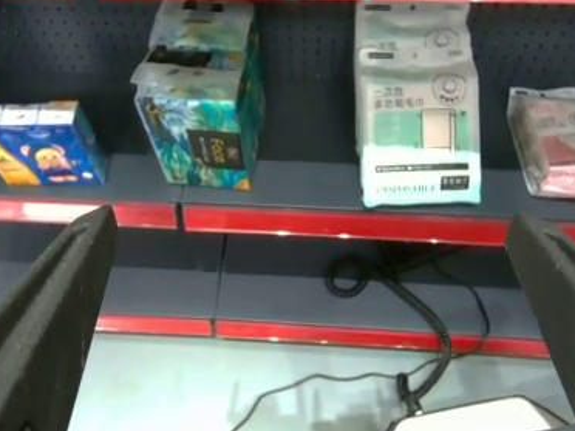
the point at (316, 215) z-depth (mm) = 750
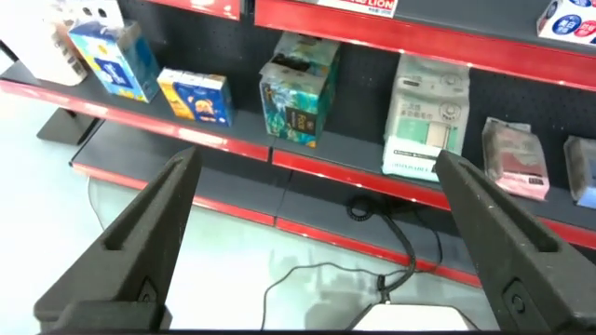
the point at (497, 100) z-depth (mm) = 813
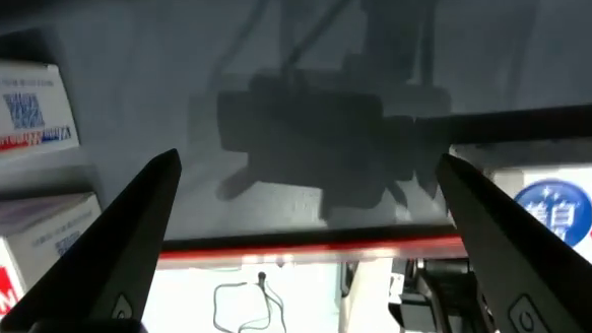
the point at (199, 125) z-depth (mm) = 182
